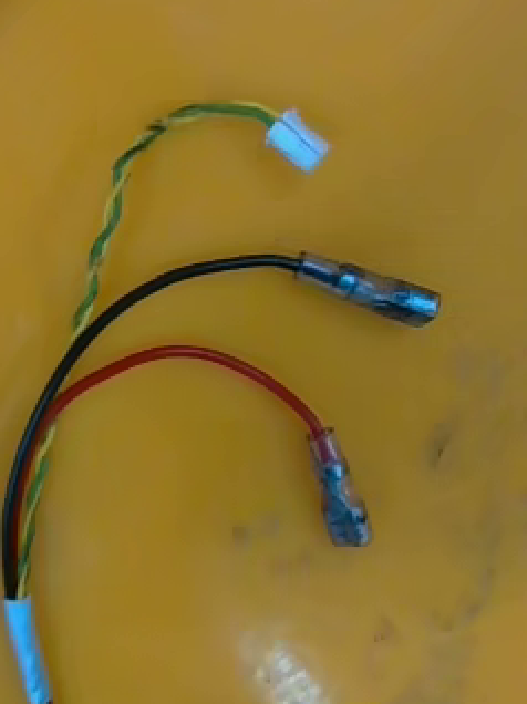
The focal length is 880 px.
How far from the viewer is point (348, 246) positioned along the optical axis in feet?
0.462

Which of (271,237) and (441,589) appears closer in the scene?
(271,237)

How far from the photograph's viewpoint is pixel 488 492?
6.29 inches

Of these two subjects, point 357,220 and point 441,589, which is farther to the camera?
point 441,589

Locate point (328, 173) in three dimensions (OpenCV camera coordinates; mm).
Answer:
(10, -27, 136)

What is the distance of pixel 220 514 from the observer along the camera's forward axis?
15.2 cm

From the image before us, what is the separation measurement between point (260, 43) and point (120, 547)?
8.5 centimetres

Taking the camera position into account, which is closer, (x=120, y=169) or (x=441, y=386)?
(x=120, y=169)

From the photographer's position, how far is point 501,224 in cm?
14.4

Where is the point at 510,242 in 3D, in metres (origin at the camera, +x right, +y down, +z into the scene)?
(0.039, -0.017, 0.145)

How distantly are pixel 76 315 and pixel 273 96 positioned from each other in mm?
44

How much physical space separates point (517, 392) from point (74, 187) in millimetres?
82

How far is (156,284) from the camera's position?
13.6 cm

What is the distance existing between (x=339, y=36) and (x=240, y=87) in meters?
0.016

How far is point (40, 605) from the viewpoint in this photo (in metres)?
0.152

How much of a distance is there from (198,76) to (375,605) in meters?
0.099

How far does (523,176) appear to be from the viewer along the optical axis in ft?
0.466

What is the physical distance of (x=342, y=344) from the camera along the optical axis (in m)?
0.146

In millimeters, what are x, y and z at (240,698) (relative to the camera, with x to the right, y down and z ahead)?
(-4, 67, 166)

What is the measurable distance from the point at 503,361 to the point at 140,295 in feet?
0.205

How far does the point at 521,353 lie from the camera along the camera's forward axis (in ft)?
0.498
